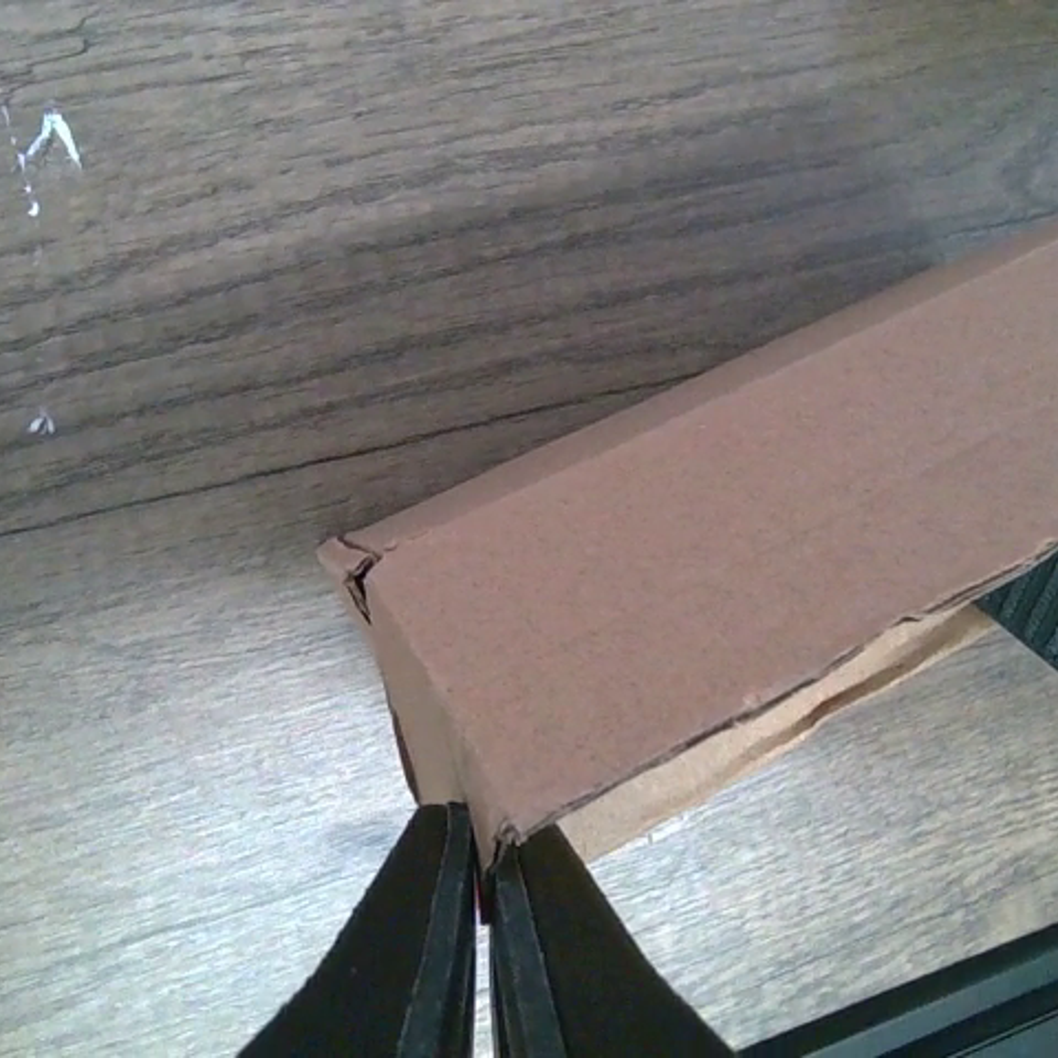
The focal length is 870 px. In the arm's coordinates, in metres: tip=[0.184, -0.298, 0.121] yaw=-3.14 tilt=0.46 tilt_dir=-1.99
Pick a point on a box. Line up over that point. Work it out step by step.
Box: pixel (616, 618)
Spot straight below the gripper: (386, 676)
Offset right in the image ~ 0.015 m
Offset up in the image ~ 0.025 m
Image right, in the arm's axes = (cos(yaw), sin(yaw)) = (cos(-3.14), sin(-3.14)) = (-1.000, -0.002)
Image up, in the arm's axes = (-sin(yaw), cos(yaw)) = (0.002, -1.000)
Move = offset right * image right + offset up * image up = 0.015 * (-1.000, -0.002) + 0.025 * (0.002, -1.000) = (-0.015, -0.025) m
Goal = tip + move = (0.184, -0.298) + (-0.015, -0.025) = (0.169, -0.323) m
Length of the move = sqrt((-0.015)**2 + (-0.025)**2) = 0.029 m
Lined up to begin with (within 0.02 m)? 0.029 >= 0.02, so no
